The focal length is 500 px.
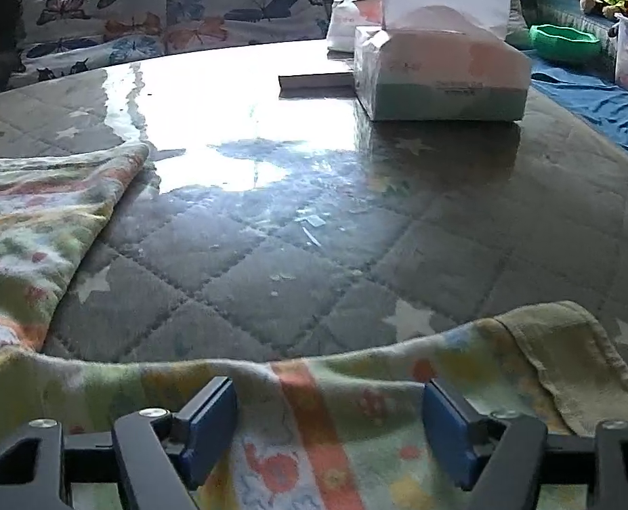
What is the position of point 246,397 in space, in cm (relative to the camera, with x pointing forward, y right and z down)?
(16.0, -2.2, 4.7)

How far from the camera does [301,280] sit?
0.22 meters

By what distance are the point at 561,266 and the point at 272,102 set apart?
0.26m

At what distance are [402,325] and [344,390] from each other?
0.146 ft

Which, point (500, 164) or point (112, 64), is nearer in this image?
point (500, 164)

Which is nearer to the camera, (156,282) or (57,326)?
(57,326)

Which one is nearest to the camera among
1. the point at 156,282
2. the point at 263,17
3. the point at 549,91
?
the point at 156,282

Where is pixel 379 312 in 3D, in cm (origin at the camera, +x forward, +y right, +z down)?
(20.0, 2.6, 2.3)

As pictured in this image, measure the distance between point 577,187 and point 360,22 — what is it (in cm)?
29.7

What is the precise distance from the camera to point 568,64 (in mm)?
1507

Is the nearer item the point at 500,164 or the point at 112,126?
the point at 500,164

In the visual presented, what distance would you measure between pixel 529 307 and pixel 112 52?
1698 mm

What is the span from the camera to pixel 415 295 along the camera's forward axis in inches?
8.17

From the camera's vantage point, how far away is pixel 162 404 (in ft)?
0.49

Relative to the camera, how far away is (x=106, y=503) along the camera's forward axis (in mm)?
123

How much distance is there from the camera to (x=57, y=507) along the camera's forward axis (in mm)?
56

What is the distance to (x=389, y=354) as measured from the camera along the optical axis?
17.6 cm

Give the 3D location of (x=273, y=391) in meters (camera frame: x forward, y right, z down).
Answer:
(0.162, -0.014, 0.045)

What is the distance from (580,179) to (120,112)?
1.171 feet

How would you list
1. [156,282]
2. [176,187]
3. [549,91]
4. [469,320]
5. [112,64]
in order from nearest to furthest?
[469,320] < [156,282] < [176,187] < [549,91] < [112,64]

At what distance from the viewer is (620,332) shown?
0.607 ft

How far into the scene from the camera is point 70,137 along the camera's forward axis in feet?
1.17

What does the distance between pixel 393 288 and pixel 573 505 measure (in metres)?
0.12
